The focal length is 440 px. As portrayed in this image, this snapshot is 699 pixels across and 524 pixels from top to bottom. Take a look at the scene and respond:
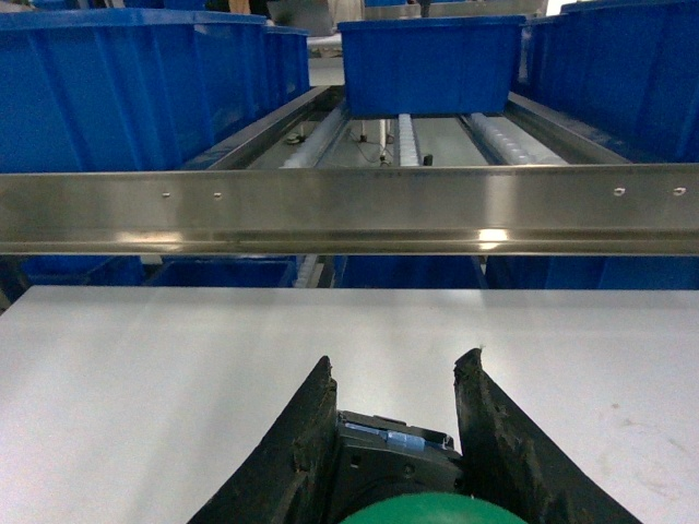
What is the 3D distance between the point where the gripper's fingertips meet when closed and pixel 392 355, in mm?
381

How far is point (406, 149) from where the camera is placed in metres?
0.623

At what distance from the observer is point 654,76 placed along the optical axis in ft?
1.651

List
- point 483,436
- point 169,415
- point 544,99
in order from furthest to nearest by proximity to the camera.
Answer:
1. point 544,99
2. point 169,415
3. point 483,436

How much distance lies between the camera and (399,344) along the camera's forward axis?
0.485 meters

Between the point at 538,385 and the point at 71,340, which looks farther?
the point at 71,340

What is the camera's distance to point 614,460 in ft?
1.211

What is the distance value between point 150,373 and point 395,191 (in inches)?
12.91

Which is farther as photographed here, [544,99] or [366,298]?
[544,99]

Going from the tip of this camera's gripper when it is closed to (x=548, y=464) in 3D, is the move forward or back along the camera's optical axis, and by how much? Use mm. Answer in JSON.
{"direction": "back", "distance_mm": 34}

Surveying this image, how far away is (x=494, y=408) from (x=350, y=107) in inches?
35.25

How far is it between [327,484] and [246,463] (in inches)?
0.94

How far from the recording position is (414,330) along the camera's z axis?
501 mm

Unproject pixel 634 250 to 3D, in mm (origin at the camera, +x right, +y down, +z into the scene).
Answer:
(292, -17, 458)

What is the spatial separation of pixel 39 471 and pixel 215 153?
1.225 ft

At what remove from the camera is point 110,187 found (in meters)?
0.466

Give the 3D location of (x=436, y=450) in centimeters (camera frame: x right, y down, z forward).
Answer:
(1.6, 3.8, 9.0)

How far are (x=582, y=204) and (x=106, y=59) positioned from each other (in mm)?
482

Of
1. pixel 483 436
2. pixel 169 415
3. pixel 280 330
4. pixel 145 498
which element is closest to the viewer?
pixel 483 436

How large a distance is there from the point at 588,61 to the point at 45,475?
0.870 metres

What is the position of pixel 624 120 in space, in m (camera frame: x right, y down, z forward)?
(0.355, -0.194, 0.578)

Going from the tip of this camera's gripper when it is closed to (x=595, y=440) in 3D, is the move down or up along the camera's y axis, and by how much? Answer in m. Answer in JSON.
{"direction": "down", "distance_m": 0.131}

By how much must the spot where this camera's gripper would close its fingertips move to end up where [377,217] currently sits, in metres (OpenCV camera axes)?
(0.013, -0.075, 0.364)

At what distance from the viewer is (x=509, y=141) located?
2.120 ft

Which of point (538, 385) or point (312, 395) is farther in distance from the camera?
point (538, 385)

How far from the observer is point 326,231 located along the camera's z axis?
0.479 m

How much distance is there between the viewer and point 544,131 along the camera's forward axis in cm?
68.3
